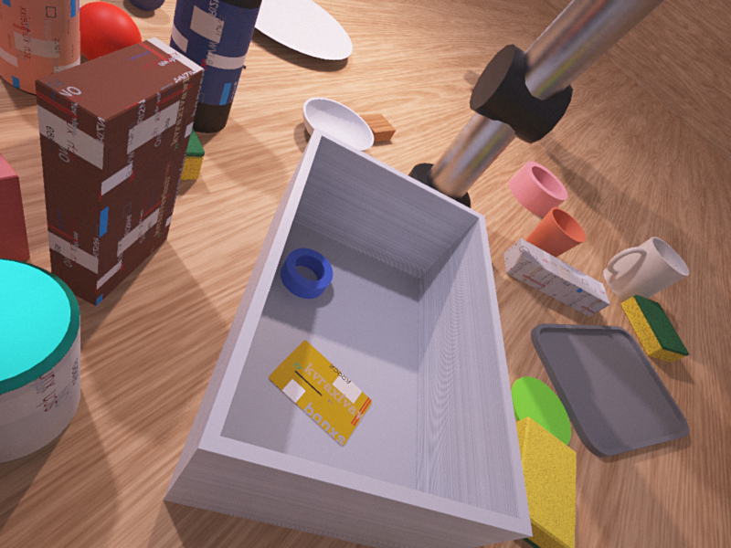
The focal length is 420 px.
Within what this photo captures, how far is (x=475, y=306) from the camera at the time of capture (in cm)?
38.3

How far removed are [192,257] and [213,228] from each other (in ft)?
0.14

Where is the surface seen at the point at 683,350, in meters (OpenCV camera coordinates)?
(0.533, 0.128, 0.695)

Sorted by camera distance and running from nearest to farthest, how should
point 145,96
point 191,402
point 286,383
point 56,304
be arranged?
point 56,304 → point 145,96 → point 191,402 → point 286,383

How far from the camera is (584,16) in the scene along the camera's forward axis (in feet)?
1.34

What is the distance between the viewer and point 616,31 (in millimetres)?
405

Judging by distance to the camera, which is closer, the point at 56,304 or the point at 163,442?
the point at 56,304

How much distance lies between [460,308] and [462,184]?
0.800 feet

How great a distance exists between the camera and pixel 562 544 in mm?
360

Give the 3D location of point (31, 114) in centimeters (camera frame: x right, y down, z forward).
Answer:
(-31.8, -15.2, 39.6)

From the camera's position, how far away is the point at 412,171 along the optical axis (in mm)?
615

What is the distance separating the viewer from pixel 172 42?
430 mm

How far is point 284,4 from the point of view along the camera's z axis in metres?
0.81

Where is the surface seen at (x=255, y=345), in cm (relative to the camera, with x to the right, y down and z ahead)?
(-9.6, 6.3, 36.4)

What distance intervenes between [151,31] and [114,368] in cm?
48.7

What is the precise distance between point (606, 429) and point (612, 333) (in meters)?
0.20

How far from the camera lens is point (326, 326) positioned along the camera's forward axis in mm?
412

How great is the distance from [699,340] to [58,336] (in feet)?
3.40

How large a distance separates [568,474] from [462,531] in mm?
213

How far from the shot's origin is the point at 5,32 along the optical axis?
36.3cm

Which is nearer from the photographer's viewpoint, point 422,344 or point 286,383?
point 286,383

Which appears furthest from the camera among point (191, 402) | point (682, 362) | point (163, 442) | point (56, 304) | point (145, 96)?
point (682, 362)
